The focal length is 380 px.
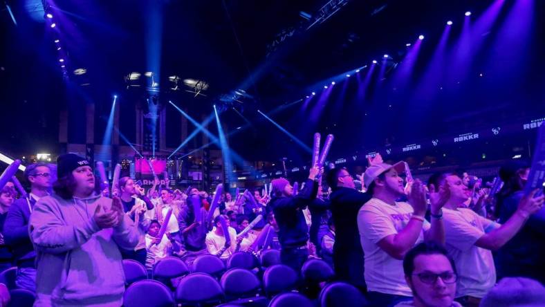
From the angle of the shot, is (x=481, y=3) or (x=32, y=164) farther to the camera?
(x=481, y=3)

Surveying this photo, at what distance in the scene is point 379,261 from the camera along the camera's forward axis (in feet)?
7.91

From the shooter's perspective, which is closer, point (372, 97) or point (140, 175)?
point (372, 97)

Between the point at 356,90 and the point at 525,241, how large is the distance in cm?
1629

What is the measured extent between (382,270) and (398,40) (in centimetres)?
1194

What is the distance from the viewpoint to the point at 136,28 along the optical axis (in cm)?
1584

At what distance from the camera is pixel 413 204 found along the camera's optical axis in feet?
7.06

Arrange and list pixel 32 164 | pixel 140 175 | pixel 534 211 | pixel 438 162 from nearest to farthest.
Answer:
pixel 534 211, pixel 32 164, pixel 438 162, pixel 140 175

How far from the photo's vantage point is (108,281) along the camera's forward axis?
2.10 m

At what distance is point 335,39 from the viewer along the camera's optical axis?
1341 centimetres

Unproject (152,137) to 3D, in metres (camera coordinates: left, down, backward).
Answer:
(7.62, -0.99, -24.39)

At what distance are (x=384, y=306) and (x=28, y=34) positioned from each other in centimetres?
1574

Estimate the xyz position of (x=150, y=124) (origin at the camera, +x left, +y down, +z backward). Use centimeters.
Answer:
(778, -183, -2450)

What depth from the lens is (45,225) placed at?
6.49 feet

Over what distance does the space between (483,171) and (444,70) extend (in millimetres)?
4297

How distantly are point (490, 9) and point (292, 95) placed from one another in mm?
9917

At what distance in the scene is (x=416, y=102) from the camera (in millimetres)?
17172

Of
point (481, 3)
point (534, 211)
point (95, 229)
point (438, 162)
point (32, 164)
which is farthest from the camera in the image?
point (438, 162)

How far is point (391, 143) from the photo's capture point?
1772 cm

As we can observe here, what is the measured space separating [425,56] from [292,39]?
5221 mm

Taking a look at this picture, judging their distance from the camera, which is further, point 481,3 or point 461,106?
point 461,106

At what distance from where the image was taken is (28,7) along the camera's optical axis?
483 inches

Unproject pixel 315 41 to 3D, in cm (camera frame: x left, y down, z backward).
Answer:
(-155, -406, -1398)
